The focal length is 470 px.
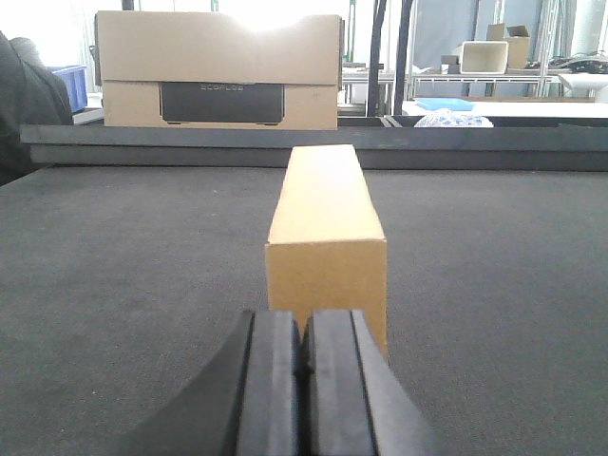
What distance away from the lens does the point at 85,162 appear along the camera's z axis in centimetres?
98.5

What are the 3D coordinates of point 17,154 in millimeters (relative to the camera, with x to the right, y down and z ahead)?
(-637, -118, 1092)

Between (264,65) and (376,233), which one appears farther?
(264,65)

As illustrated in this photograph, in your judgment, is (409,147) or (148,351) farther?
(409,147)

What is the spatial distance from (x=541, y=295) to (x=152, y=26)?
812mm

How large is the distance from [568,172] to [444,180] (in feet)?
0.869

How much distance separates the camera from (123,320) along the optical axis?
1.420ft

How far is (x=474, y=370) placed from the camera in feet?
1.202

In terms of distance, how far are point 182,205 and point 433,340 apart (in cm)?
46.3

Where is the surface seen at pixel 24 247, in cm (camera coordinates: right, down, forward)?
(-34.0, 5.3, 59.6)

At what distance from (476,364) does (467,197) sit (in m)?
0.462

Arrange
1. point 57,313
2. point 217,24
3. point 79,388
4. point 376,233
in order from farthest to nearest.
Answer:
point 217,24
point 57,313
point 79,388
point 376,233

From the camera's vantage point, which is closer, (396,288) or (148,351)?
(148,351)

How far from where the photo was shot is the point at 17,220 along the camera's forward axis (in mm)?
691

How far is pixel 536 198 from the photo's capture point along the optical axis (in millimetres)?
781

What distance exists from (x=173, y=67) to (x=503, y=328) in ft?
2.523

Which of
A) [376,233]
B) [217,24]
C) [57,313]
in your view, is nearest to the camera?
[376,233]

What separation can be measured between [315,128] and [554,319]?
0.627 m

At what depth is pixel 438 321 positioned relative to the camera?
0.431m

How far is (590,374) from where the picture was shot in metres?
0.361

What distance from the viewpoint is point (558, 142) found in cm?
93.4

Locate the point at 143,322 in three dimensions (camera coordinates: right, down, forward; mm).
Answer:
(-137, 106, 429)

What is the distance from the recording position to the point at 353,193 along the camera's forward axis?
270 mm
